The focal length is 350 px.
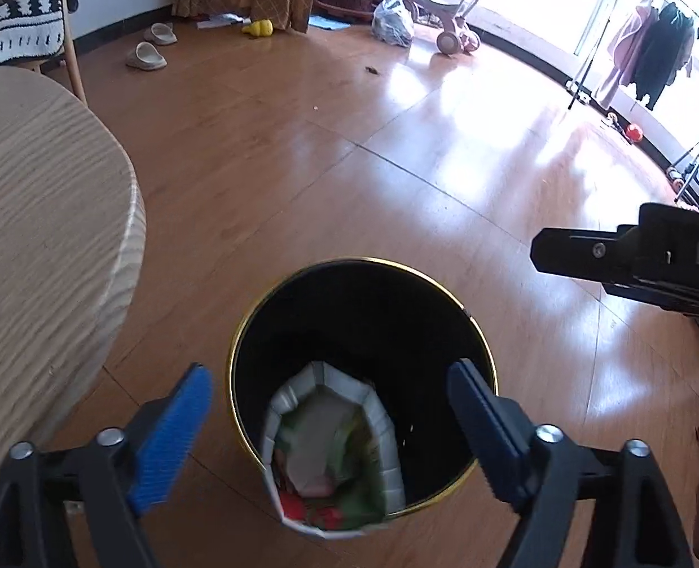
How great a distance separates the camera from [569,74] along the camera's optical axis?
208.4cm

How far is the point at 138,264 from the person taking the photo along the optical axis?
10.4 centimetres

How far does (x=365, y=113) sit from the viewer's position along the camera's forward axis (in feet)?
3.258

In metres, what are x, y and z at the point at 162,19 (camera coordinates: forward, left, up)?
(1.329, 1.041, 1.514)

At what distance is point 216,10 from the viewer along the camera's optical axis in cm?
135.9

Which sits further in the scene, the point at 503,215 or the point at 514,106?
the point at 514,106

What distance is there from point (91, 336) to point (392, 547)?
51.0cm

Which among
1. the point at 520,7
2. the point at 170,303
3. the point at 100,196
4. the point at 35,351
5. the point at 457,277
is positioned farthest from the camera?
the point at 520,7

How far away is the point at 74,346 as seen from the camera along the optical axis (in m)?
0.072

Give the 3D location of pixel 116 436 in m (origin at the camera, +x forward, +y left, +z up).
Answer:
(0.063, 0.055, -0.037)

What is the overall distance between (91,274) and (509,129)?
4.849 feet

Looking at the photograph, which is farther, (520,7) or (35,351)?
(520,7)

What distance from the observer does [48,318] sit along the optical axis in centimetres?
7.3

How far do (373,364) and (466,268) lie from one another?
1.174ft

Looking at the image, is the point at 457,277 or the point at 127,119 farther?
the point at 127,119

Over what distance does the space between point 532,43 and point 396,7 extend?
1.477 metres

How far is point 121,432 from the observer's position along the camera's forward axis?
6.6 centimetres

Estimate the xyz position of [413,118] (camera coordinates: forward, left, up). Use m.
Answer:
(1.041, -0.220, 0.544)

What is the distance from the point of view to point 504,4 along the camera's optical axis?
1.923m

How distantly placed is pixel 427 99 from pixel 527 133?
0.477 metres

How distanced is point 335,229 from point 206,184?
30.3cm

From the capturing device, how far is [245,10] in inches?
54.70

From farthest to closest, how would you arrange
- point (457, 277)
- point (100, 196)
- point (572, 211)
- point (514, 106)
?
point (514, 106) → point (572, 211) → point (457, 277) → point (100, 196)
